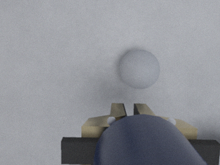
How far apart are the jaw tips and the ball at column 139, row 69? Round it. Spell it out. four centimetres
